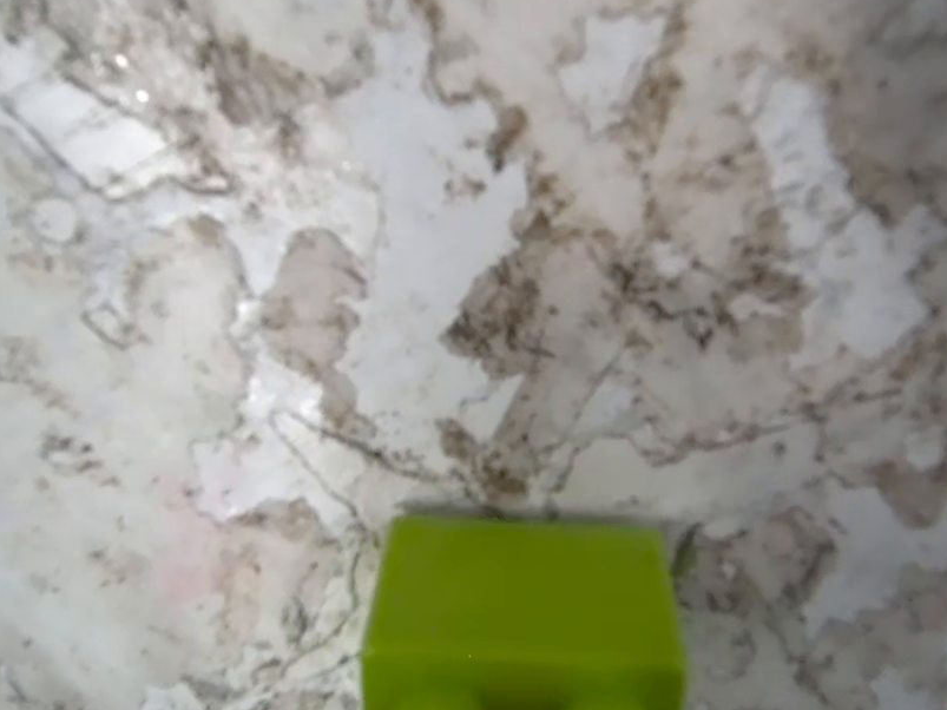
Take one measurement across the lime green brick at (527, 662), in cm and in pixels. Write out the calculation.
Actual size ≈ 3.2 cm
Opposite edges: (361, 655), (685, 670)
Size in the image = √((685 − 361)² + (670 − 655)²) = 324 px
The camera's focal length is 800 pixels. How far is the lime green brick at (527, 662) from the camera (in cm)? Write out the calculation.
Distance from the camera = focal length × actual size ÷ size in the image = 800 × 3.2 ÷ 324 = 7.9 cm
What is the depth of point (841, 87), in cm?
7.7
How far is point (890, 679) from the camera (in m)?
0.101
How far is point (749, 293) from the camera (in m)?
0.084
